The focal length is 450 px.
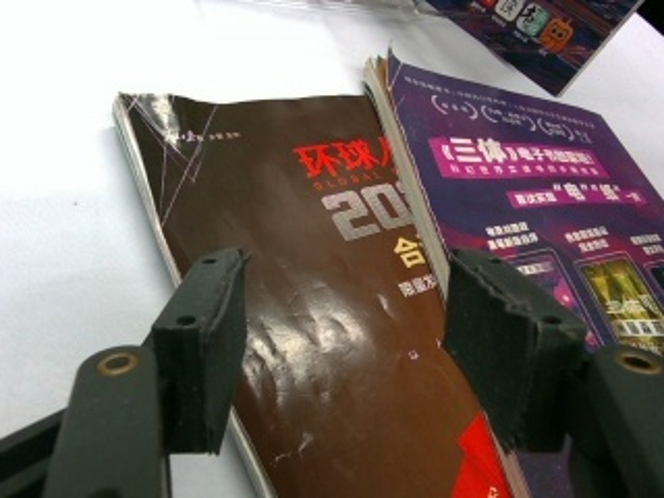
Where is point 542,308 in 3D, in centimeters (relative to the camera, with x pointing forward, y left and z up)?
(7.7, -3.5, -1.0)

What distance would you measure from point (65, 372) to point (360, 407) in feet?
0.288

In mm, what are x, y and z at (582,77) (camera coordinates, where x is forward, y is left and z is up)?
(368, -200, 137)

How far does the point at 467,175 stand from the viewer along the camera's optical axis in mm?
220

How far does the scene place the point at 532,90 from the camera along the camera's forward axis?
326 millimetres

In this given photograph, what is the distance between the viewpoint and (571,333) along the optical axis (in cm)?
7.1

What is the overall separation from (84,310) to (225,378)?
0.078m

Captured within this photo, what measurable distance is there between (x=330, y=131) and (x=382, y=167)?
29 millimetres

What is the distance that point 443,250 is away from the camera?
185 mm

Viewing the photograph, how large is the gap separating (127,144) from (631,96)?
1.311 ft

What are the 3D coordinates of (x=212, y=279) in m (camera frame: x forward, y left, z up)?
(0.086, 0.023, -0.006)

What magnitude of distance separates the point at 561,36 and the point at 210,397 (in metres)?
0.332

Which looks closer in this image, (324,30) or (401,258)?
(401,258)

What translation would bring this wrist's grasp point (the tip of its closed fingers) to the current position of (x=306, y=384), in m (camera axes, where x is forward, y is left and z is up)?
(0.027, 0.012, -0.035)

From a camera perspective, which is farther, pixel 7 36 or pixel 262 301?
pixel 7 36

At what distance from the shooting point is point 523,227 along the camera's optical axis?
0.214 m

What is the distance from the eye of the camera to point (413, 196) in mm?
202

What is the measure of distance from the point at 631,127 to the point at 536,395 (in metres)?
0.354

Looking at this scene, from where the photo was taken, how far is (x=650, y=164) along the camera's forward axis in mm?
322

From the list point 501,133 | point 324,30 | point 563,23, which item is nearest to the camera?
point 501,133

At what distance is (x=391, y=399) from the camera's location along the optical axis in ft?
0.486

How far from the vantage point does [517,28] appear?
31.6cm

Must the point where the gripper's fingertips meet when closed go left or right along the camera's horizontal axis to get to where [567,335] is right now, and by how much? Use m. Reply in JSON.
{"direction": "right", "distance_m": 0.032}

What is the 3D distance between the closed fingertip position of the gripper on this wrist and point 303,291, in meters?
0.048

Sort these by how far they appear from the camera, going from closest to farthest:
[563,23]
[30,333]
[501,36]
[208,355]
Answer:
[208,355] < [30,333] < [563,23] < [501,36]

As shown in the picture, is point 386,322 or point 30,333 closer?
point 30,333

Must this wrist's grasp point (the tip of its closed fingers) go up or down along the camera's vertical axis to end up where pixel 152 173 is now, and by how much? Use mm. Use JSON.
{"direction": "up", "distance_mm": 35}
